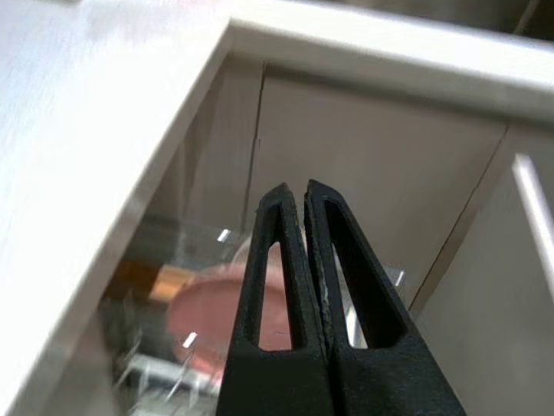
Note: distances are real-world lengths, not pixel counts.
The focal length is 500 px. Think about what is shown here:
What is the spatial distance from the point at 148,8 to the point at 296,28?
0.166 m

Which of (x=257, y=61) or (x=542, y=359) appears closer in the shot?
(x=542, y=359)

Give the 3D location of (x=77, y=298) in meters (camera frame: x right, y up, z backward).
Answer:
(-0.113, -0.051, -0.278)

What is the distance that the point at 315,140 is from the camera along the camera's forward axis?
2.318 feet

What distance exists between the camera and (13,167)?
0.337m

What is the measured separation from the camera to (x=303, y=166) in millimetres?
742

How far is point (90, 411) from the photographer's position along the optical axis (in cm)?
43.8

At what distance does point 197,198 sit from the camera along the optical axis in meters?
0.781

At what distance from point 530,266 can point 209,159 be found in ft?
1.493

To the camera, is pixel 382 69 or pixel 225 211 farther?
pixel 225 211

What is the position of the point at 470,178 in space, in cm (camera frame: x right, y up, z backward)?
(26.6, 4.0, -70.2)

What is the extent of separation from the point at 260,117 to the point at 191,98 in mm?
251

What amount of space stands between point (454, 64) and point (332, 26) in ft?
0.478

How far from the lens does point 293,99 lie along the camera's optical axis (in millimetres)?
667

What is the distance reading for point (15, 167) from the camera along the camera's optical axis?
0.337m

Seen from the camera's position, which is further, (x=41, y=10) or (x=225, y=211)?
(x=225, y=211)

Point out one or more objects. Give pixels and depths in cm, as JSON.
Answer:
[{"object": "pink plate", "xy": [204, 315], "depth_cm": 59.7}]

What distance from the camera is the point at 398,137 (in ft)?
2.231
